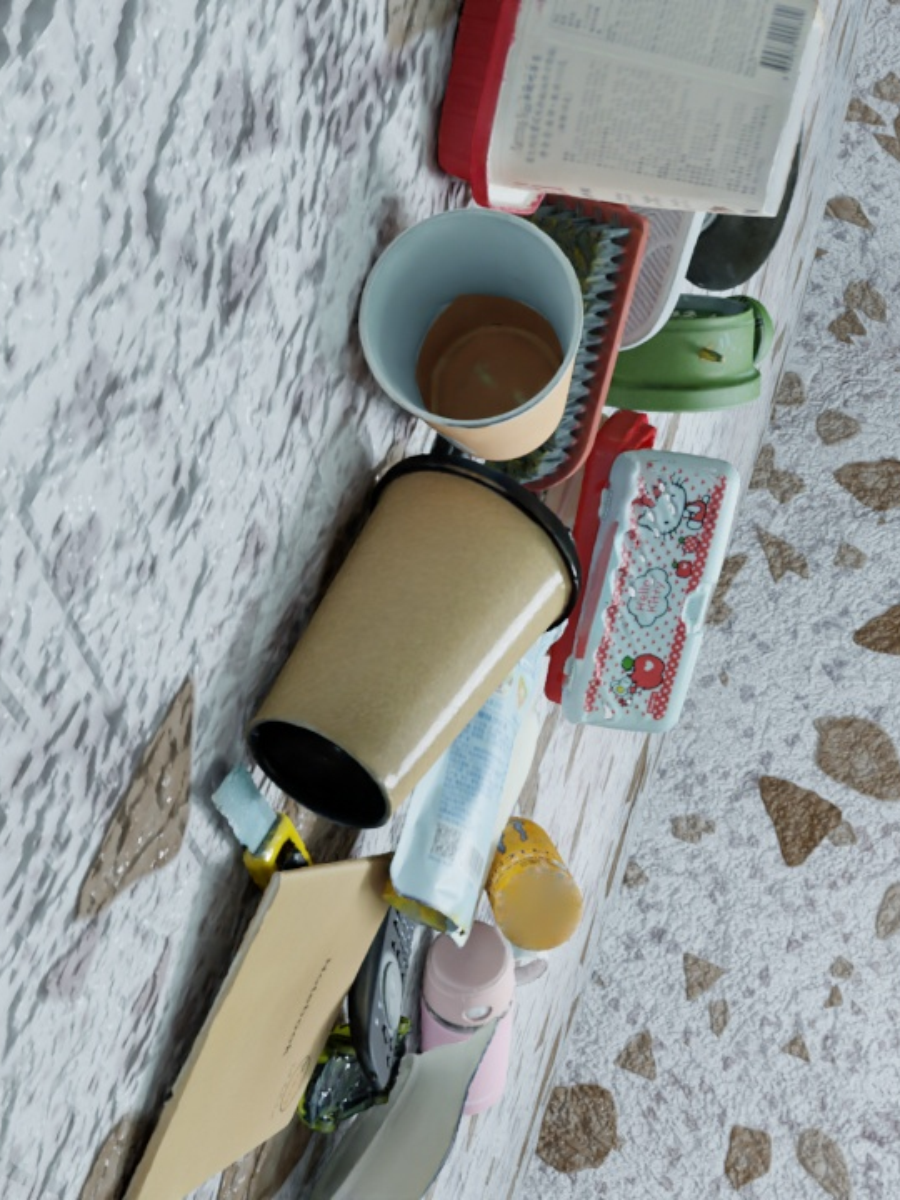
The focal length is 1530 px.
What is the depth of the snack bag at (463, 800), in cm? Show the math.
Edges: (554, 629), (445, 932)
Physical size parallel to the image plane ≈ 15.8 cm
Size in pixels = sqrt((554 - 445)^2 + (932 - 629)^2) = 322 px
Distance = focal length * physical size / size in pixels = 1530 * 15.8 / 322 = 75.1 cm
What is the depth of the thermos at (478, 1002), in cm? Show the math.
Edges: (512, 953), (463, 1113)
Physical size parallel to the image plane ≈ 11.8 cm
Size in pixels = sqrt((512 - 463)^2 + (1113 - 953)^2) = 167 px
Distance = focal length * physical size / size in pixels = 1530 * 11.8 / 167 = 108.1 cm
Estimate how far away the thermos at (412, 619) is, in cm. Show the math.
Edges: (510, 479), (329, 820)
Physical size parallel to the image plane ≈ 14.6 cm
Size in pixels = sqrt((510 - 329)^2 + (820 - 479)^2) = 386 px
Distance = focal length * physical size / size in pixels = 1530 * 14.6 / 386 = 57.9 cm
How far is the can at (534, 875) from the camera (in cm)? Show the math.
Edges: (531, 820), (531, 952)
Physical size parallel to the image plane ≈ 9.1 cm
Size in pixels = 952 - 820 = 132 px
Distance = focal length * physical size / size in pixels = 1530 * 9.1 / 132 = 105.5 cm
